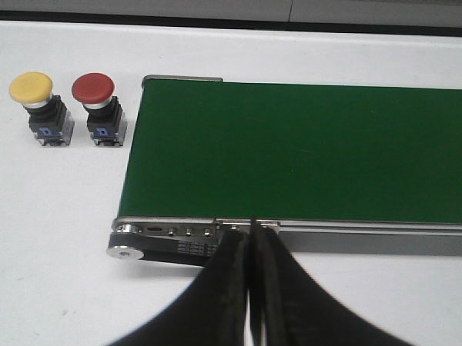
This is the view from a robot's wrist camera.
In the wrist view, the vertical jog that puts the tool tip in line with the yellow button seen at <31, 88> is 1.8cm up.
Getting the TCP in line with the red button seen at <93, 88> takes 14.1cm left and 1.7cm up.
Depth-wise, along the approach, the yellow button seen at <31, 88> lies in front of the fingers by 26.6cm.
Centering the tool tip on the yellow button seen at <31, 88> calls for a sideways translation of 19.6cm left.
